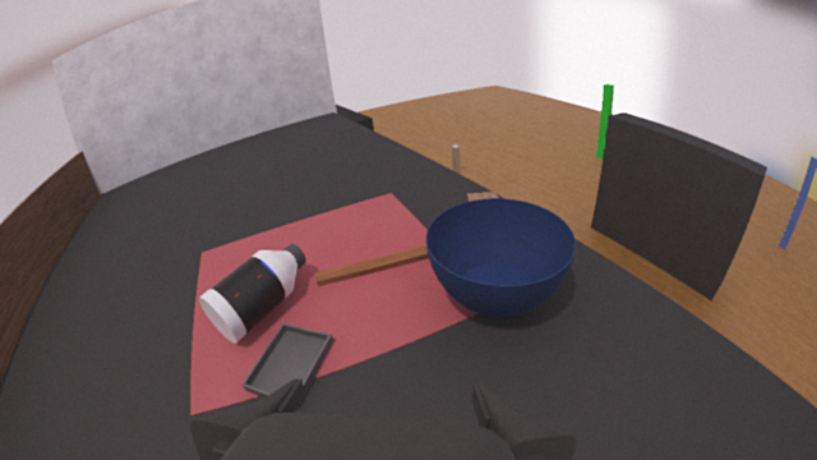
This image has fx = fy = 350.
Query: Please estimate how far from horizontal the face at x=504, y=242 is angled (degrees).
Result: ~58°
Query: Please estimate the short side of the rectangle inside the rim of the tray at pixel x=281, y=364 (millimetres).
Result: ~54 mm
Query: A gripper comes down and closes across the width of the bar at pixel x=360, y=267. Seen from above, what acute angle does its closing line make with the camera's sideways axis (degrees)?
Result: ~77°
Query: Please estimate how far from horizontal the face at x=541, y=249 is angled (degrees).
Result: ~62°
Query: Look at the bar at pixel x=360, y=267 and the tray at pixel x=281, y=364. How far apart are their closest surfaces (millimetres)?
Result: ~72 mm
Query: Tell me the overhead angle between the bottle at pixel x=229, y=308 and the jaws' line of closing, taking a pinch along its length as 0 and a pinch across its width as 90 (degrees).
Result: ~60°
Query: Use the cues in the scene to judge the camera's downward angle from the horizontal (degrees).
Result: ~33°
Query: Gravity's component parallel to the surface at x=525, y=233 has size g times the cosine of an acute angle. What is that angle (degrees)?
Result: ~23°
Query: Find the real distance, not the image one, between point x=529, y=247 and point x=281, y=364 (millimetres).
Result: ~293 mm
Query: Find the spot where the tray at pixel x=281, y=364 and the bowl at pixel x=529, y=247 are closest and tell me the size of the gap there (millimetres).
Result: ~116 mm
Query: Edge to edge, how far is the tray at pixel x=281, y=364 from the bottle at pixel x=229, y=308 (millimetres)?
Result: ~23 mm
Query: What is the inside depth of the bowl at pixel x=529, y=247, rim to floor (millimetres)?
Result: ~70 mm
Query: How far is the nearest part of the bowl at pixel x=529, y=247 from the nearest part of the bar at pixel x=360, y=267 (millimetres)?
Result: ~33 mm
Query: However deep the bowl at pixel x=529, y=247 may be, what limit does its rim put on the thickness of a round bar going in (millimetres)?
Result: ~144 mm
